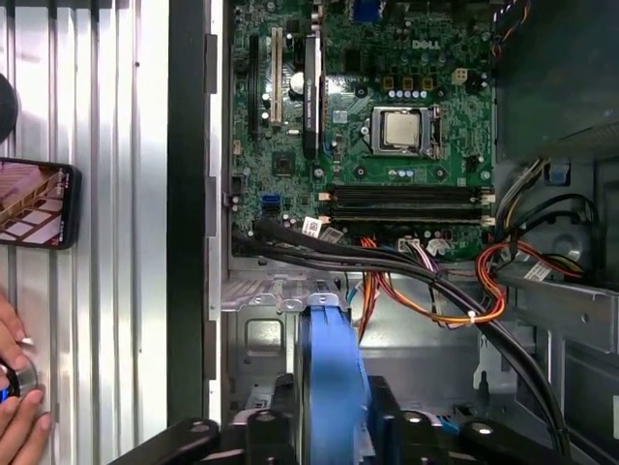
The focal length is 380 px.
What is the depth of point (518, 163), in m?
0.361
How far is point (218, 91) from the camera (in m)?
0.204
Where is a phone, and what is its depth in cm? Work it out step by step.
Position in the image: (40, 191)
Endpoints: (35, 246), (41, 162)
Size in the image = sqrt((41 - 35)**2 + (246 - 162)**2) = 84 px
True size ~ 7.8 cm
Depth = focal length * true size / size in the image = 380 * 7.8 / 84 = 35.3 cm
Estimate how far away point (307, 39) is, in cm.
28.5
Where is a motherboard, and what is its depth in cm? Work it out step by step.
Position in the image: (362, 99)
Endpoints: (233, 126), (493, 131)
Size in the image = sqrt((493 - 233)**2 + (131 - 126)**2) = 260 px
True size ~ 24.2 cm
Depth = focal length * true size / size in the image = 380 * 24.2 / 260 = 35.4 cm
